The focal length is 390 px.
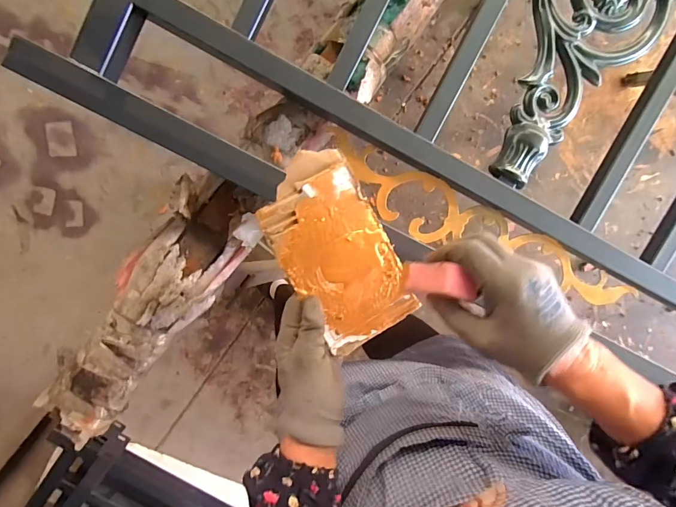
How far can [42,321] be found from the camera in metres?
1.297

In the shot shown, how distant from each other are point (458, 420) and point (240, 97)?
1128mm

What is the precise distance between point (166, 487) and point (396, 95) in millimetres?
1385

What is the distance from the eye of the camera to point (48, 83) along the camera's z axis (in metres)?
0.431

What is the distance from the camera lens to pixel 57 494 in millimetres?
1226

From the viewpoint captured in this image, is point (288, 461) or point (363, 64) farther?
point (363, 64)

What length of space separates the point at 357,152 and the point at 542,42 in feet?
0.904

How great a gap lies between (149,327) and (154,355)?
4.5cm

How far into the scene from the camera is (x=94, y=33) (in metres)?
0.436

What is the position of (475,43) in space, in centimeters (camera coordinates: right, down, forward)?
(17.0, -26.0, 47.7)

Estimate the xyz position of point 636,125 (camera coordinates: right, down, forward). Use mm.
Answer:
(398, -171, 515)

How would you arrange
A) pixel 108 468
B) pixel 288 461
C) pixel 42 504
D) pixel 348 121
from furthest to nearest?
pixel 42 504 → pixel 108 468 → pixel 348 121 → pixel 288 461

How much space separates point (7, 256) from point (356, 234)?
132.7 cm

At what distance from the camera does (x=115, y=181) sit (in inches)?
47.38

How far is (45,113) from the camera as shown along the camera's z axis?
1173mm

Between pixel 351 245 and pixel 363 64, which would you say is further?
pixel 363 64

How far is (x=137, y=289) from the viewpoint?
0.515 meters

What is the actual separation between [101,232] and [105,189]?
0.145 meters

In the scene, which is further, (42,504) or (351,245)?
(42,504)

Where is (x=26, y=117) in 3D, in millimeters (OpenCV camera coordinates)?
(-949, -415, 1175)

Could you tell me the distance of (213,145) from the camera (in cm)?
45.8

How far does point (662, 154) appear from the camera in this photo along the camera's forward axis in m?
1.337

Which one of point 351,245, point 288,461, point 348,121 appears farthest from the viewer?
point 348,121
